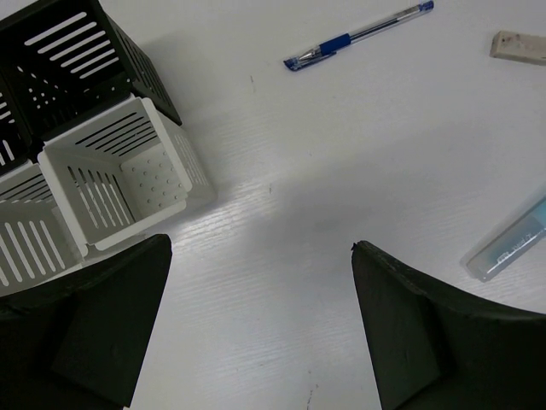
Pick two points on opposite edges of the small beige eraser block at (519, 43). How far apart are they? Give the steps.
Actual size: about 2.3 cm
Opposite edges: (517, 60), (521, 33)
Size in the image = sqrt((521 - 517)^2 + (60 - 33)^2) = 27 px
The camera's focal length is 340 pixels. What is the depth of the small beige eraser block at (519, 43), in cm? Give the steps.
Distance from the camera = focal length * actual size / size in the image = 340 * 2.3 / 27 = 29.0 cm
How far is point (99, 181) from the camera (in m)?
0.278
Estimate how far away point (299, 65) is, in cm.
31.5
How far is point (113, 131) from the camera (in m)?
0.253
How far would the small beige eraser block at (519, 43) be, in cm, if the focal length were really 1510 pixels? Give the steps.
Distance from the camera = focal length * actual size / size in the image = 1510 * 2.3 / 27 = 128.6 cm
